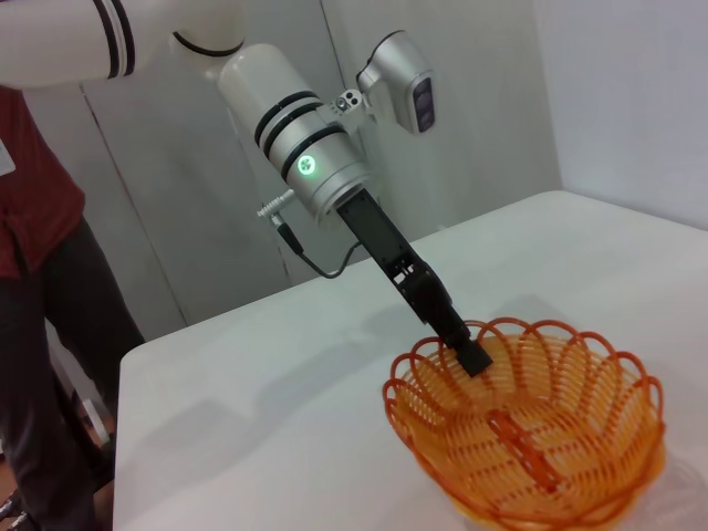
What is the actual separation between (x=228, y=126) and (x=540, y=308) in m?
1.561

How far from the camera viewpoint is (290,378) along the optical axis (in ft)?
2.052

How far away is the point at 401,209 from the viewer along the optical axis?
6.168 feet

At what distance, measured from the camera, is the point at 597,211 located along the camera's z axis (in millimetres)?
817

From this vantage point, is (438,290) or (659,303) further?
(659,303)

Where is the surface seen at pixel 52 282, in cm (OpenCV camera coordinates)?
(-61.9, 2.9, 135.6)

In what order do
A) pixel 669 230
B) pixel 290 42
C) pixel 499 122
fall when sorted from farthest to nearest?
1. pixel 290 42
2. pixel 499 122
3. pixel 669 230

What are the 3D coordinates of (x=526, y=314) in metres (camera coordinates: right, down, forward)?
(0.154, 0.043, 0.627)

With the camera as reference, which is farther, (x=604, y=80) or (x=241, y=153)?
(x=241, y=153)

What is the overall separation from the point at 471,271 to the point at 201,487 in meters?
0.377

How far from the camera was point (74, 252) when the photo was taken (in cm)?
135.7

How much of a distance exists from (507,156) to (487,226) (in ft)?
1.229

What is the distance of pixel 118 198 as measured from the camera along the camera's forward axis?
2.037m

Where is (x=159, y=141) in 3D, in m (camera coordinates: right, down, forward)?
(-0.595, -0.377, 1.992)

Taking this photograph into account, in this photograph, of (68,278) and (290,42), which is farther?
(290,42)

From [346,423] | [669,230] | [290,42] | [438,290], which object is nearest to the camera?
[438,290]

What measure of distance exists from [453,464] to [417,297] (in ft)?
0.356

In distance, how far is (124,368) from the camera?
28.93 inches

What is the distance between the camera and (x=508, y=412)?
0.458 m

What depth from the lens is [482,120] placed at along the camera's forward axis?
48.73 inches

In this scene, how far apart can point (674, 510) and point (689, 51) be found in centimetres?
43.0

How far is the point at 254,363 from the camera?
2.202 ft

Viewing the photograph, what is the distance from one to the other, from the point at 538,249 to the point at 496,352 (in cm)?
30.2
